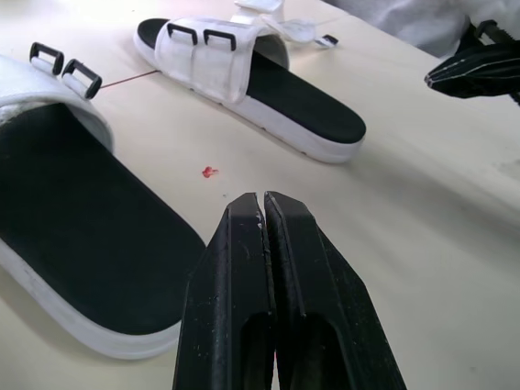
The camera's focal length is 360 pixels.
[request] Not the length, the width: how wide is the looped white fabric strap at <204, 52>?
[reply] 64 millimeters
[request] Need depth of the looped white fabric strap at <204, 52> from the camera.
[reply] 309 millimeters
